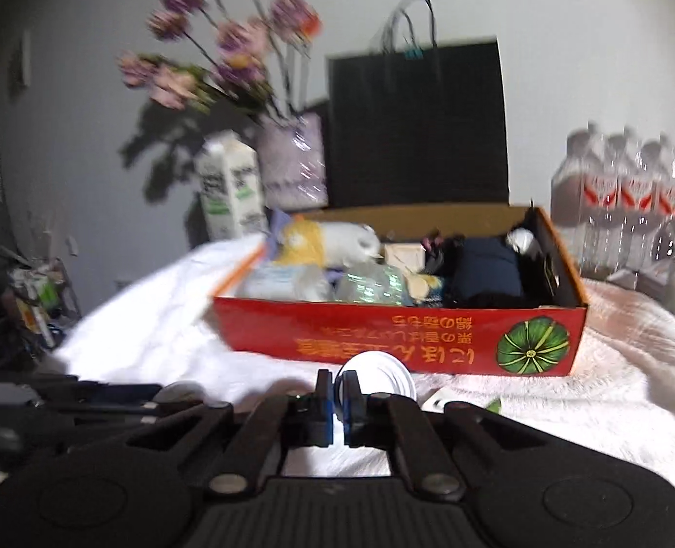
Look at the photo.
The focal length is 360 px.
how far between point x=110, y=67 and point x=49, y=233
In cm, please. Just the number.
101.5
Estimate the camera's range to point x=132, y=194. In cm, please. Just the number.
93.0
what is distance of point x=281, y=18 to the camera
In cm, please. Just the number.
38.8
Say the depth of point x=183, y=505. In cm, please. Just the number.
4.5
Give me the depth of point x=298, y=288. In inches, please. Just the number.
12.1
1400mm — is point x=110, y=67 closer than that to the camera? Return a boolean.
true
